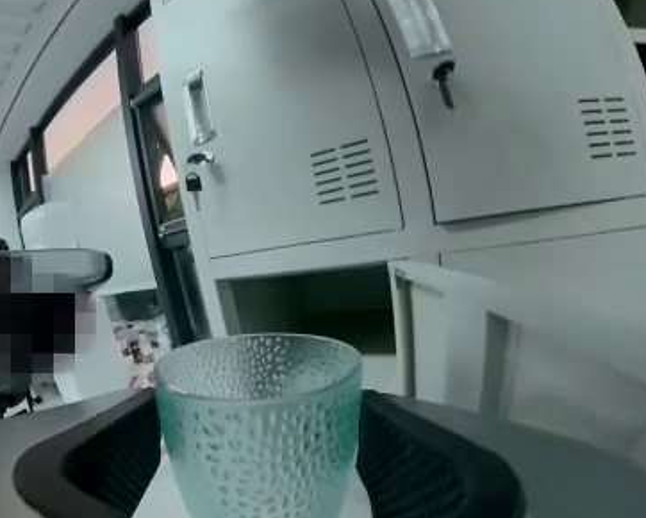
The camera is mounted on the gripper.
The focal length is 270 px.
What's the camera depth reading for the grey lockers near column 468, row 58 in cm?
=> 22.8
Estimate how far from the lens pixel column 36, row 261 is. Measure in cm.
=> 12.0
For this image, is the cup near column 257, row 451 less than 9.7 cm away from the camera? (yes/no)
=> yes
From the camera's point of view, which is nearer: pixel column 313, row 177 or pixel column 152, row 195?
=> pixel column 313, row 177
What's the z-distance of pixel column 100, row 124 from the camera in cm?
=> 128.3
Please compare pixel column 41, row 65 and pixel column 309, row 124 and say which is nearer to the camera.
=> pixel column 309, row 124
